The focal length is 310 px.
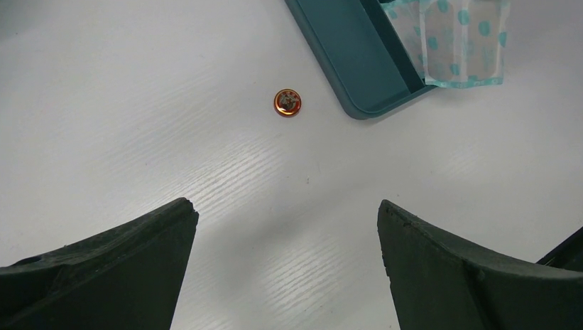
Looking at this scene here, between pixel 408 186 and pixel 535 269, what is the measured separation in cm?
24.5

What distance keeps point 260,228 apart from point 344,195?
8.4 cm

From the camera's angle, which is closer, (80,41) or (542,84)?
(80,41)

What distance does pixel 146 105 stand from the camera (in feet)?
0.921

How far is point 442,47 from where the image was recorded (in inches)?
11.36

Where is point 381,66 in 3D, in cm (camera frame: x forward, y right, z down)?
(31.6, 9.2, -10.1)

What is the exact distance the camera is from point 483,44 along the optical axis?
0.268m

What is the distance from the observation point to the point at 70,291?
0.068m

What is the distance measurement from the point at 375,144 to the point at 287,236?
124mm

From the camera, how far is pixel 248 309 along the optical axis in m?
0.269

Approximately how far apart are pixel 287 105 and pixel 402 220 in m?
0.199

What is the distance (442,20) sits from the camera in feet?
0.924

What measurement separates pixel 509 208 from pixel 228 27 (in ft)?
1.114

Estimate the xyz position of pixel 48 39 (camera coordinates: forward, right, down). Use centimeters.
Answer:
(27.7, -21.8, -11.2)

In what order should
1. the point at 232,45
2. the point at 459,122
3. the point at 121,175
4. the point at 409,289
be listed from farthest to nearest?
the point at 459,122 → the point at 232,45 → the point at 121,175 → the point at 409,289

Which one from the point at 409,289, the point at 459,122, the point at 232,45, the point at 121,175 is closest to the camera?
the point at 409,289

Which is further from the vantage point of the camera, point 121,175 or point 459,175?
point 459,175

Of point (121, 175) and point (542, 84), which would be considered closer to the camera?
point (121, 175)

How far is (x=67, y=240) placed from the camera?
258 mm

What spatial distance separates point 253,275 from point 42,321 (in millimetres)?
222

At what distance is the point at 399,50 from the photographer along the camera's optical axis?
306 mm

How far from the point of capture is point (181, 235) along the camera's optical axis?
0.428ft

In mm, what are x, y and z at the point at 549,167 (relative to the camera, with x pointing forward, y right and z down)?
(327, 280, 3)
